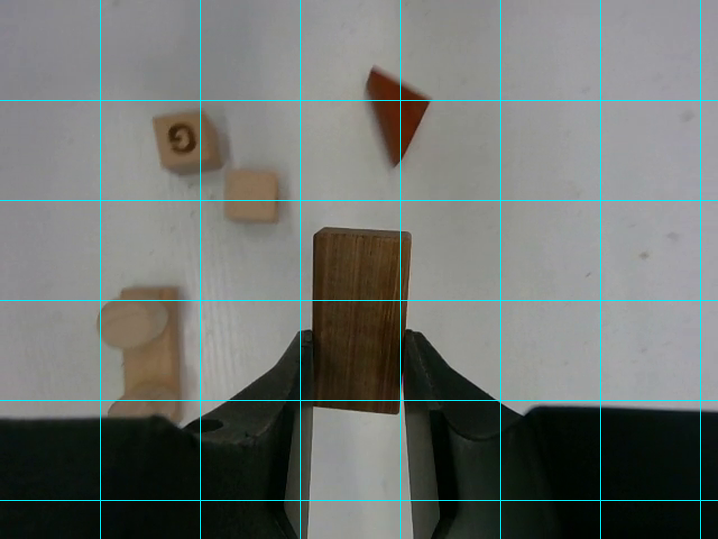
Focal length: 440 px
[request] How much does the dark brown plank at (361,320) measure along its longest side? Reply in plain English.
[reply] The longest side of the dark brown plank at (361,320) is approximately 2.3 inches.
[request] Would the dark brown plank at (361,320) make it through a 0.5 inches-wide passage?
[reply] nope
